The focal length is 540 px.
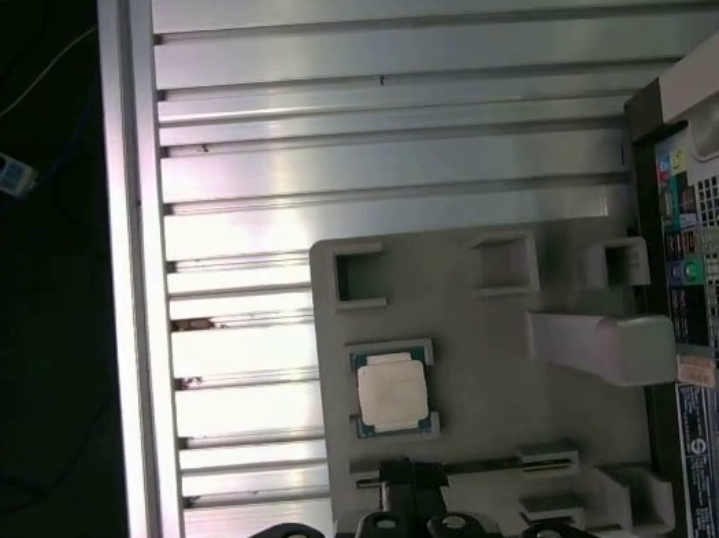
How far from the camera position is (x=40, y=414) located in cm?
117.8

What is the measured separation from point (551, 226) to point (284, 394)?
0.21 m

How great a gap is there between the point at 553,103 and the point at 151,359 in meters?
0.33

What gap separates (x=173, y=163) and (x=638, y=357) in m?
0.31

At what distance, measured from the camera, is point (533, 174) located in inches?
14.63

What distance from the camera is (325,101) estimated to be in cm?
37.7

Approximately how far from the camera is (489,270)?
36.2 cm

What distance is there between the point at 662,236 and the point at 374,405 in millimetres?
220

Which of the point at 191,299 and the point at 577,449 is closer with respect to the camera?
the point at 577,449

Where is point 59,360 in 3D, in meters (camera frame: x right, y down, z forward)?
(-0.647, 0.199, 1.182)

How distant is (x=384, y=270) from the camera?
0.36m

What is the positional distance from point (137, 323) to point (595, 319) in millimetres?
287

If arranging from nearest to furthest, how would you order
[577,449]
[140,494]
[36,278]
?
[577,449] → [140,494] → [36,278]

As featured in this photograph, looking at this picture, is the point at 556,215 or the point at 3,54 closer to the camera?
the point at 556,215

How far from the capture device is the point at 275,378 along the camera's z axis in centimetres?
36.7

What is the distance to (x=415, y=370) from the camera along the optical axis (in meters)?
0.34

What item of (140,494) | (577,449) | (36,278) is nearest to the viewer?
(577,449)

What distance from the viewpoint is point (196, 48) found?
38.0 centimetres

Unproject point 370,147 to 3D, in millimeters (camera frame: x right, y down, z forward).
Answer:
(8, -84, 374)

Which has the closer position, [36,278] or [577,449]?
[577,449]

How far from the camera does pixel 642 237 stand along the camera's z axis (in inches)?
13.83

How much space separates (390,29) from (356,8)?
2.8cm

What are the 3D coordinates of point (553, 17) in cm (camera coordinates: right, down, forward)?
(13.8, -17.9, 38.0)
